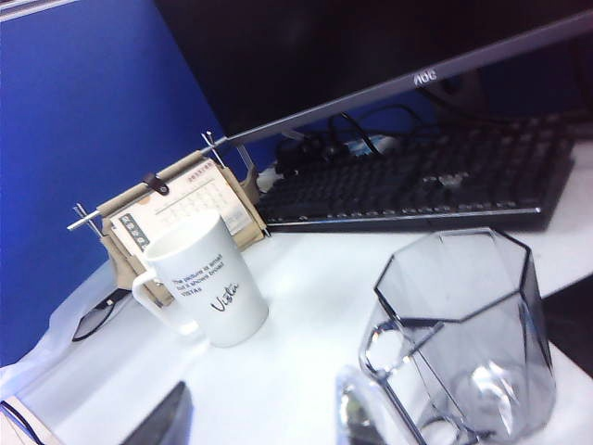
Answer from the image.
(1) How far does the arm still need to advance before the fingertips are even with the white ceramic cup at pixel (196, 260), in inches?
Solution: In the pointing direction, the distance still to close between the jaws and the white ceramic cup at pixel (196, 260) is 9.6 inches.
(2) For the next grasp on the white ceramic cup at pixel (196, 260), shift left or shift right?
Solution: Compared with the jaws, the white ceramic cup at pixel (196, 260) is off to the left.
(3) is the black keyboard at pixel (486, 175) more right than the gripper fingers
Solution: yes
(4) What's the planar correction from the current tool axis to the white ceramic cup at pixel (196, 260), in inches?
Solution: The sideways and vertical offset from the gripper's axis to the white ceramic cup at pixel (196, 260) is 3.6 inches to the left and 5.9 inches down.
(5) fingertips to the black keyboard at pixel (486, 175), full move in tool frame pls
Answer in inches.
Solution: In the gripper frame, the offset from the fingertips to the black keyboard at pixel (486, 175) is 7.2 inches to the right, 3.8 inches down and 12.5 inches forward.
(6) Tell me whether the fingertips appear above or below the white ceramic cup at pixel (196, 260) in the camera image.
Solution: The fingertips appear below the white ceramic cup at pixel (196, 260) in the camera image.
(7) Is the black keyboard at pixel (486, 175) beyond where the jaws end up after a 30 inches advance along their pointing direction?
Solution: no
